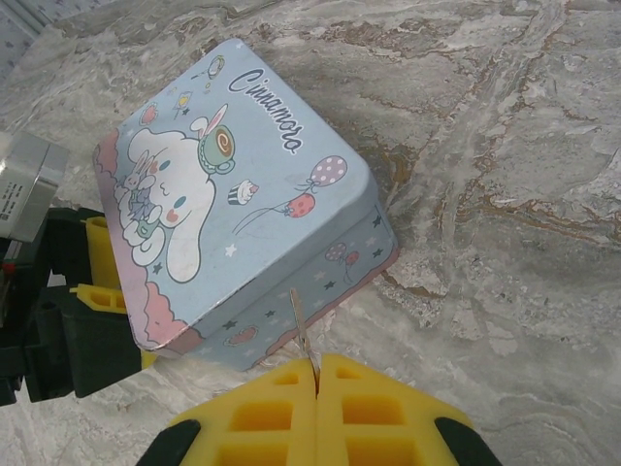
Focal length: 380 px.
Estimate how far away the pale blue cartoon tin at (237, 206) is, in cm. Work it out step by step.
True span ≈ 12.1 cm
Edges: (124, 295), (334, 132)
Apparent span = √((334 - 124)² + (295 - 132)²) = 266 px
Depth = focal length · true span / apparent span = 380 · 12.1 / 266 = 17.3 cm
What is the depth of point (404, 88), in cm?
27.4
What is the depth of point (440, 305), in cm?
19.5
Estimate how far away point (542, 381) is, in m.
0.163
